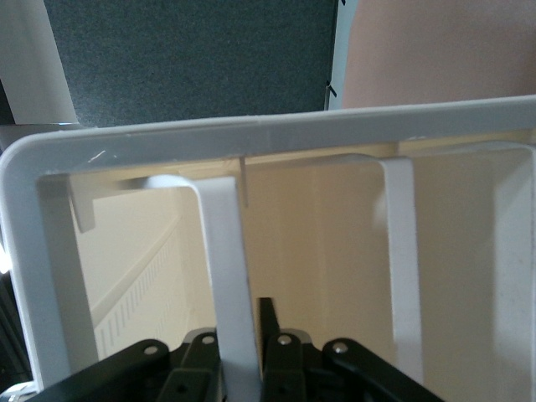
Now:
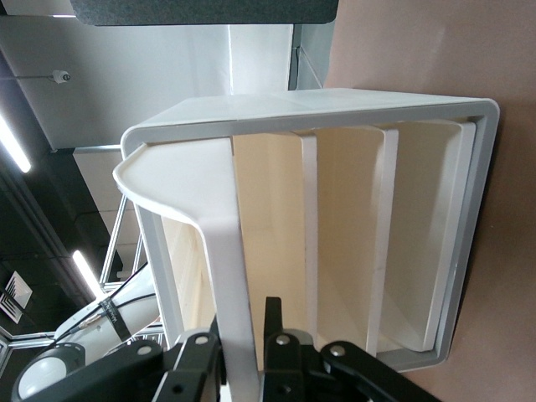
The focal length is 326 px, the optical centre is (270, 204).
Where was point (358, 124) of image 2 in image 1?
[493, 131]
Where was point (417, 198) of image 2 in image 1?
out of view
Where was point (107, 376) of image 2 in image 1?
on the gripper
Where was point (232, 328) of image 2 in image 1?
moved
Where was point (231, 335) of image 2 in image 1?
moved
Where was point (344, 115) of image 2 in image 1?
[469, 113]
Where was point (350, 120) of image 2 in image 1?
[479, 122]
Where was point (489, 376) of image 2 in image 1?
out of view
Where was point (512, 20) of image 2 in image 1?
out of view
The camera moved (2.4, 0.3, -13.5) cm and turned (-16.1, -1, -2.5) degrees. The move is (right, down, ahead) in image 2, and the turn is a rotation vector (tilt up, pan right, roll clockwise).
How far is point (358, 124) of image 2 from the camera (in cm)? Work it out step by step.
In image 1: (493, 131)
Lens distortion: small
Corrected for the turn = (493, 131) rotated by (16.1, 1, 2.5) degrees = (532, 35)
Shift in x = 532 − 358 = 174 px
Pixels from centre = 532 − 270 = 262 px
Depth = (focal length × move right − pixels from centre × move ahead) / shift = (326 × 2.4 − 262 × (-13.5)) / 174 = (782.4 − (-3537)) / 174 = 4319.4 / 174 = 24.8 cm
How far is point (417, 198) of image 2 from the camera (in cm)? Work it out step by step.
In image 1: out of view, so can't triangulate
Estimated depth ≈ 31.2 cm
